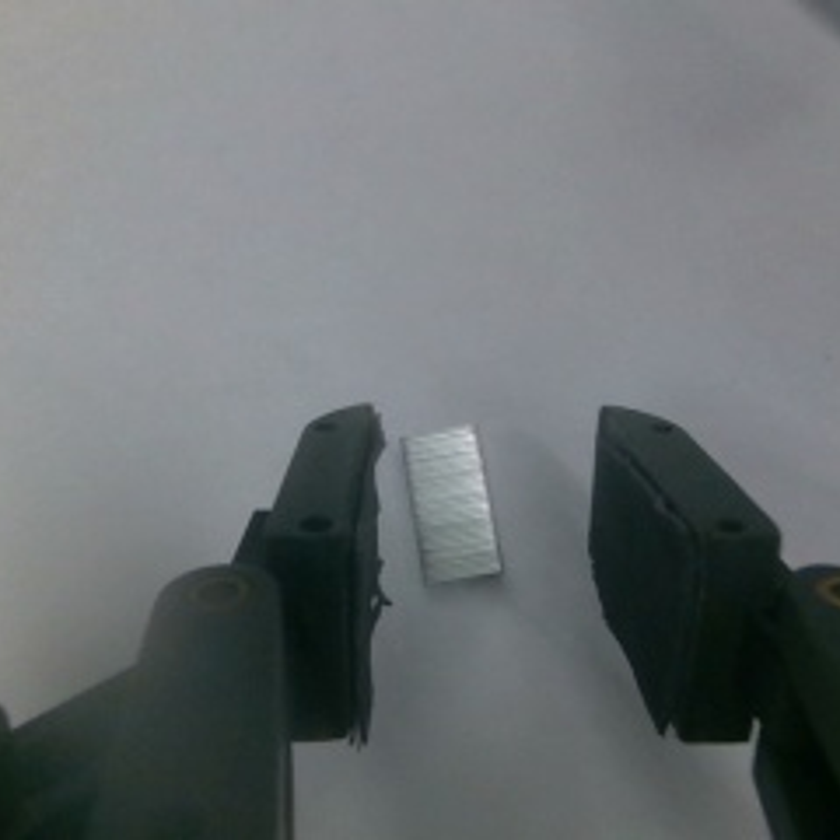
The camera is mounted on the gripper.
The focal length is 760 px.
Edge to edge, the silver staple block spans 1.2 centimetres.
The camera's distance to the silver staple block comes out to 12.6 centimetres.
